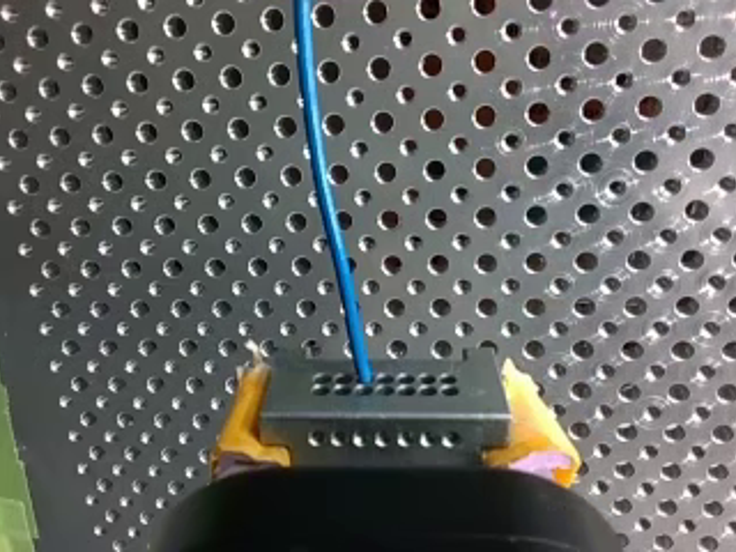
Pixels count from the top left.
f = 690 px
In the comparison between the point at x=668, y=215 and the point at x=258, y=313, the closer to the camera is the point at x=668, y=215.
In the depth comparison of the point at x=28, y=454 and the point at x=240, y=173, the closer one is the point at x=240, y=173.
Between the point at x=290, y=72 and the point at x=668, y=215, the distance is 0.159 m.
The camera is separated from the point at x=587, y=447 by 0.315 m.
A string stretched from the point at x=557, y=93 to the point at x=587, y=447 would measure 0.159 m.
